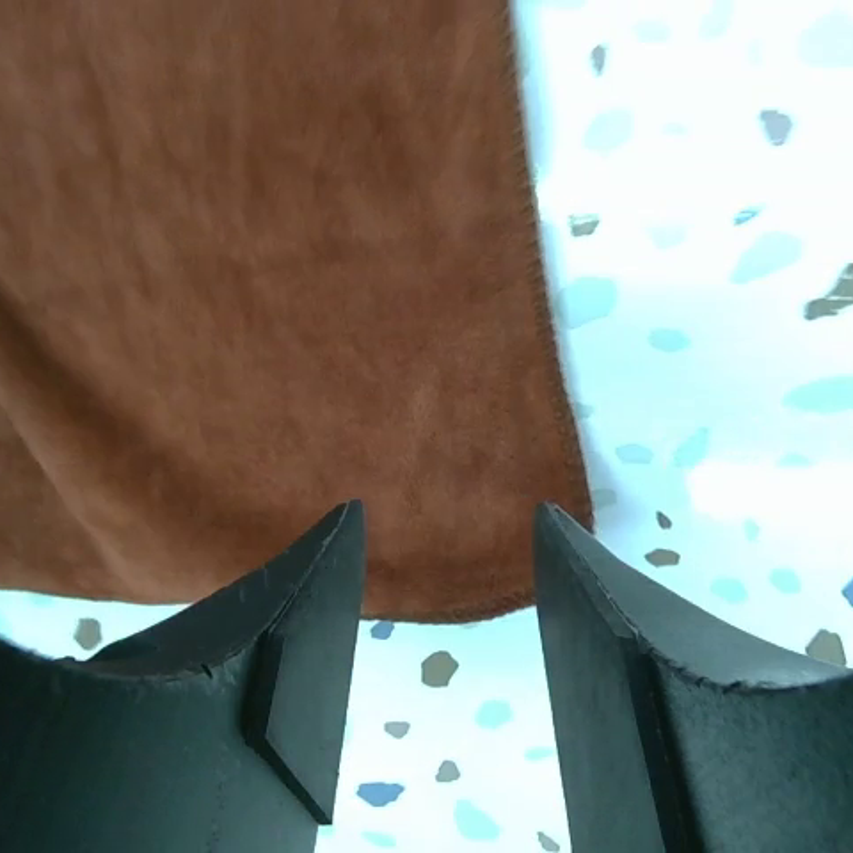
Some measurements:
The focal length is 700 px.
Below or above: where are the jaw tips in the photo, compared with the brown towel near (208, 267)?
below
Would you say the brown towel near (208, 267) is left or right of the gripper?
left
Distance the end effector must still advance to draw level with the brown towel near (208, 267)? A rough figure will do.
11 centimeters
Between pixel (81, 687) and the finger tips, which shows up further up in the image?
the finger tips
